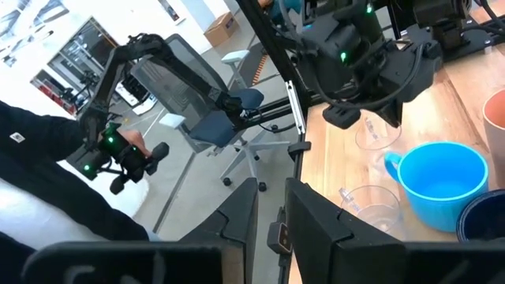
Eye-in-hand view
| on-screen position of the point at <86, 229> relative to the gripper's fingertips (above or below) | below |
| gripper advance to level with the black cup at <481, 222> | 4.9 inches |
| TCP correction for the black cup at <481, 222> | right by 9.1 inches and down by 4.5 inches |
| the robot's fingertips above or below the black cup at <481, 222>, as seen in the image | above |
